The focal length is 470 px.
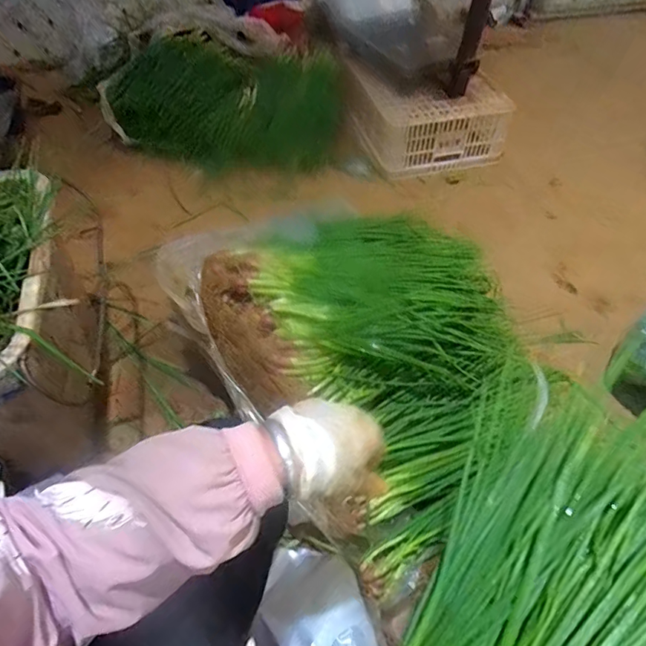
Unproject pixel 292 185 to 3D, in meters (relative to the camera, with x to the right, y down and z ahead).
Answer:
(-0.090, -0.404, 1.393)

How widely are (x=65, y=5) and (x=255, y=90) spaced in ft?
2.516

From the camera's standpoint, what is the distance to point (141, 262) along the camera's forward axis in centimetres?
119.1

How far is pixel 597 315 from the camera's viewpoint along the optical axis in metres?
1.073

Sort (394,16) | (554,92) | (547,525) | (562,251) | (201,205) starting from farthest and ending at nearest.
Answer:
(554,92)
(394,16)
(201,205)
(562,251)
(547,525)

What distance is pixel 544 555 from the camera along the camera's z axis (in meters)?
0.339

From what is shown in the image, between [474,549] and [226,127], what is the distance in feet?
4.681

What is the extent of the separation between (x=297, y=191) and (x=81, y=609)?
1221 millimetres

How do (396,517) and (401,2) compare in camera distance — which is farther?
(401,2)

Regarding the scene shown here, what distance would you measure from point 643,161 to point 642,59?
2.387ft

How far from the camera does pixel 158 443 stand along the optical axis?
1.041ft

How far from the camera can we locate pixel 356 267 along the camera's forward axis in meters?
0.774

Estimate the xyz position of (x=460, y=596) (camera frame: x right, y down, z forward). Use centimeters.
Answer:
(10.4, 20.7, 35.8)

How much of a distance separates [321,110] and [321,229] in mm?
802

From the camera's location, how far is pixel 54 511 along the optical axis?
28.7cm

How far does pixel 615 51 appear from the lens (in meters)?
1.920

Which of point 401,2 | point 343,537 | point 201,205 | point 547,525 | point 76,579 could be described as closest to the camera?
point 76,579

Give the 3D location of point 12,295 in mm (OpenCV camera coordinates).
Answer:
(-460, -41, 702)

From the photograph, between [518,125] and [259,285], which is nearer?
[259,285]

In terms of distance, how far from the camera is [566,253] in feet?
3.951

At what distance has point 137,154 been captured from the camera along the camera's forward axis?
4.668ft

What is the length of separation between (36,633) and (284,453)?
169mm

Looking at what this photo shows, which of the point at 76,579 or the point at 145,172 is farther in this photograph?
the point at 145,172
